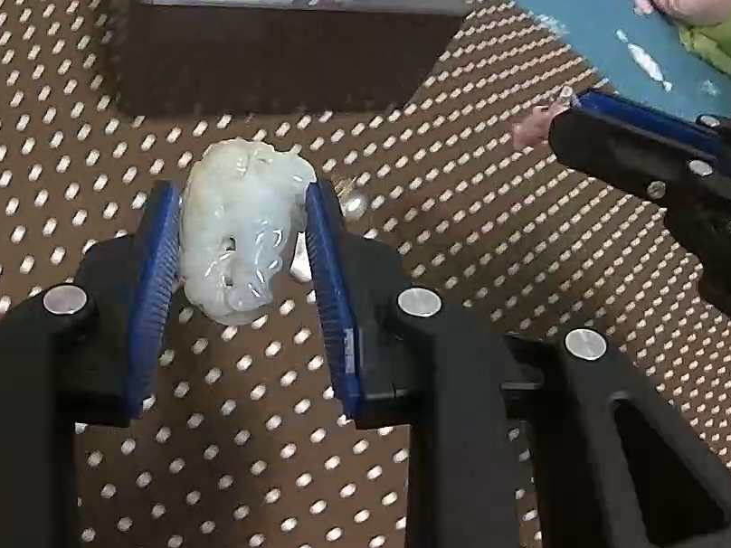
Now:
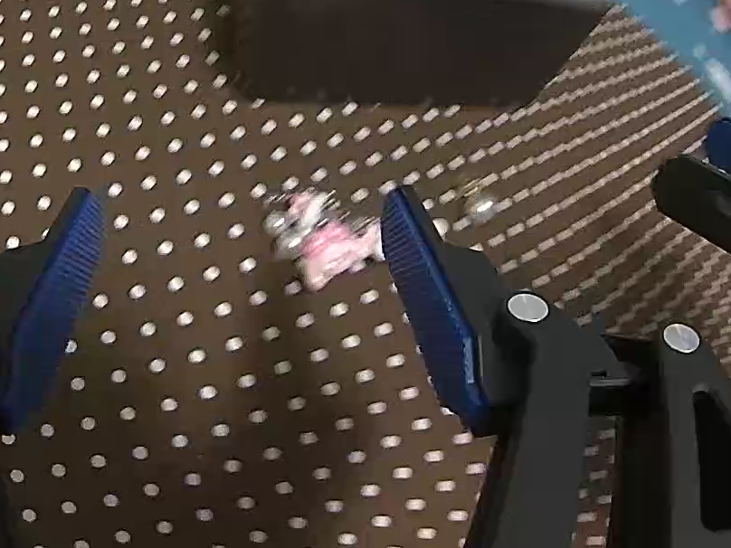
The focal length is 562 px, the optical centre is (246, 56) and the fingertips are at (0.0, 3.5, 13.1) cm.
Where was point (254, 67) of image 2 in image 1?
[130, 89]
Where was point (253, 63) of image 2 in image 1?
[129, 86]
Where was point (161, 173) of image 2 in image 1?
[51, 189]
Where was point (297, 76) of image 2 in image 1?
[173, 93]
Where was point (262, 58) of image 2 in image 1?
[134, 82]
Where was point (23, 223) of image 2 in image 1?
out of view
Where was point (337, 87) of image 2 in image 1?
[213, 100]
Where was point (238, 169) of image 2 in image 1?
[120, 183]
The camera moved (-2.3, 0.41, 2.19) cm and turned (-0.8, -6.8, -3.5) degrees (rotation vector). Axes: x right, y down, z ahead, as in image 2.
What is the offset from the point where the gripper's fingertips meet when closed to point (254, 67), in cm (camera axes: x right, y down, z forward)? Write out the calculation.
Match in image 1: (130, 89)
Lens distortion: small
Without the rotation = (130, 89) rotated by (0.8, 6.8, 3.5) degrees = (197, 76)
Shift in x = 197 − 254 = -57 px
Pixels from centre = 197 − 246 = -49 px
Depth = (focal length × move right − pixels from centre × move ahead) / shift = (562 × (-2.3) − (-49) × 2.19) / (-57) = (-1292.6 − (-107.31)) / (-57) = -1185.29 / (-57) = 20.8 cm
Right of the camera = (x − centre x) × depth / focal length = (254 − 246) × 20.8 / 562 = 0.3 cm
Down from the camera = (y − centre y) × depth / focal length = (67 − 56) × 20.8 / 562 = 0.4 cm
Offset = (right, down, depth) − fingertips = (0.3, 0.4, 20.8) − (0.0, 3.5, 13.1) = (0.3, -3.1, 7.7) cm
Would the fingertips close on that exact spot? no
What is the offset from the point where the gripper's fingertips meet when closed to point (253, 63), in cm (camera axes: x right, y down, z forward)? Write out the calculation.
Match in image 1: (129, 86)
Lens distortion: small
Without the rotation = (129, 86) rotated by (0.8, 6.8, 3.5) degrees = (196, 73)
Shift in x = 196 − 253 = -57 px
Pixels from centre = 196 − 246 = -50 px
Depth = (focal length × move right − pixels from centre × move ahead) / shift = (562 × (-2.3) − (-50) × 2.19) / (-57) = (-1292.6 − (-109.5)) / (-57) = -1183.1 / (-57) = 20.8 cm
Right of the camera = (x − centre x) × depth / focal length = (253 − 246) × 20.8 / 562 = 0.3 cm
Down from the camera = (y − centre y) × depth / focal length = (63 − 56) × 20.8 / 562 = 0.3 cm
Offset = (right, down, depth) − fingertips = (0.3, 0.3, 20.8) − (0.0, 3.5, 13.1) = (0.3, -3.2, 7.7) cm
Would the fingertips close on that exact spot? no
